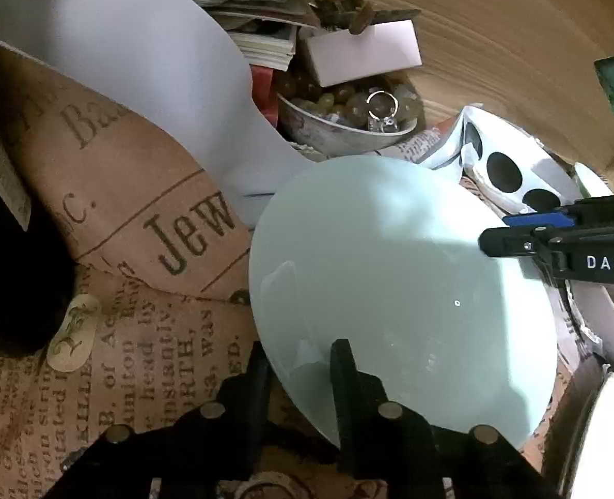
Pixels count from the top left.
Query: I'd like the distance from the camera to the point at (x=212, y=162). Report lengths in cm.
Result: Around 12.5 cm.
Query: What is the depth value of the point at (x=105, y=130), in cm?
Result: About 9.2 cm from the camera.
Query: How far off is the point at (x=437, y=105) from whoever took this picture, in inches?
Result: It's roughly 10.9 in from the lens.
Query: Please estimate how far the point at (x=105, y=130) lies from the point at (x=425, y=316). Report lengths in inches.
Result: My estimate is 6.6 in.
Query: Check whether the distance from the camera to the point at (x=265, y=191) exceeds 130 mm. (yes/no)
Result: Yes
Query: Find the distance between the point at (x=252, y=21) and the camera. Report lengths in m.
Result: Estimated at 0.127 m.
